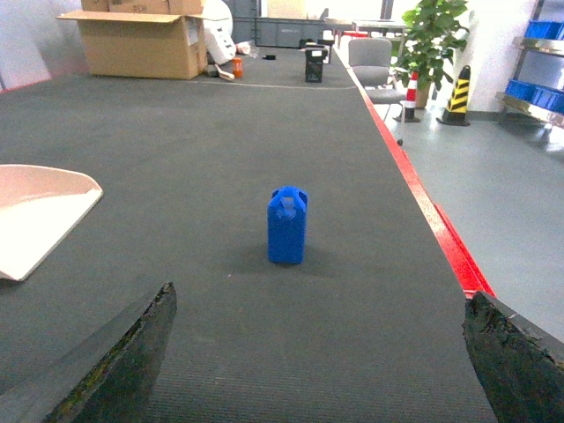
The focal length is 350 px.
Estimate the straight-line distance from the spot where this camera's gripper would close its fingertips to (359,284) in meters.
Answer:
0.342

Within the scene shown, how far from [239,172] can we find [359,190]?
0.800 ft

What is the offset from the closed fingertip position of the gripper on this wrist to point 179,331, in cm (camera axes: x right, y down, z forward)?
(-12.3, 9.4, 26.0)

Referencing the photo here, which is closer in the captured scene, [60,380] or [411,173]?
[60,380]

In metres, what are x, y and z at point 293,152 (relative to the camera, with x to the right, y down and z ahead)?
(0.009, -0.155, 0.829)

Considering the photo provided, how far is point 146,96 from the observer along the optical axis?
129.1 cm

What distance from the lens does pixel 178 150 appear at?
82.1 centimetres

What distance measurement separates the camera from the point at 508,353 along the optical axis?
0.269ft

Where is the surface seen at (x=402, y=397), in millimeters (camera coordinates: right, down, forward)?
(99, 158, 309)

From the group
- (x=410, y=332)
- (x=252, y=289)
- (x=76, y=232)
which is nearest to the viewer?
(x=410, y=332)

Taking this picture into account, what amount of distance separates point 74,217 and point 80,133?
1.565 ft

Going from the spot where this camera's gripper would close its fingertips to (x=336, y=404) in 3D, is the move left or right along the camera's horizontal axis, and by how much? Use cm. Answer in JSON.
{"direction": "right", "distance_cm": 3.1}

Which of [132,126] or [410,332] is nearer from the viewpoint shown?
[410,332]

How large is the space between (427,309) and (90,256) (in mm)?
427

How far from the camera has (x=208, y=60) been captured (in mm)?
1959

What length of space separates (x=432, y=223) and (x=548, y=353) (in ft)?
1.702

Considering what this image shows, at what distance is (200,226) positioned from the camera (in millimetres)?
534

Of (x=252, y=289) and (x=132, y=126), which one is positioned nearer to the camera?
(x=252, y=289)

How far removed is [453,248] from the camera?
0.498m

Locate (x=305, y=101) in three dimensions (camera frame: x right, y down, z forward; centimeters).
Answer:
(5.6, -42.5, 127.8)

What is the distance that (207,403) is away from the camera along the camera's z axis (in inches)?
11.94

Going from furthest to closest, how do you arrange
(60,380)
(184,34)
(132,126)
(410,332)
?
1. (184,34)
2. (132,126)
3. (410,332)
4. (60,380)

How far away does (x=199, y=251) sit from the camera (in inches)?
18.80

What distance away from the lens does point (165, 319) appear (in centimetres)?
9.3

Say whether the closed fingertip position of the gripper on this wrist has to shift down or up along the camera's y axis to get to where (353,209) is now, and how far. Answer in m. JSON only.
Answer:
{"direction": "up", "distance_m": 0.039}

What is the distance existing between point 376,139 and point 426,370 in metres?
0.703

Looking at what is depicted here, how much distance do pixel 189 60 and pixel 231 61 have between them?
0.624m
